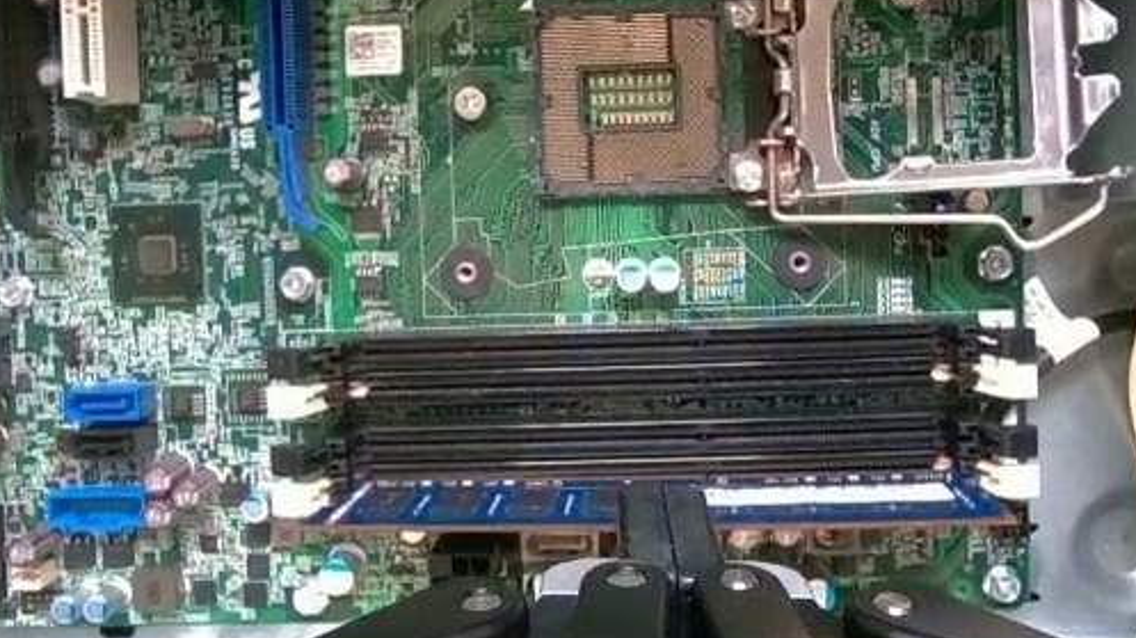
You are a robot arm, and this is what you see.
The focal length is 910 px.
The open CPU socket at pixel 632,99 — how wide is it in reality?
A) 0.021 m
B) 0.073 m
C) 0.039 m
C)
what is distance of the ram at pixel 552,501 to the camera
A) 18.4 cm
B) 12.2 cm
A)
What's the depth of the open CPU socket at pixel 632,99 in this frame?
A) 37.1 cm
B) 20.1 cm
B)
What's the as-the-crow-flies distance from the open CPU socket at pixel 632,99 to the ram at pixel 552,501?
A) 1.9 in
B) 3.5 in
B)
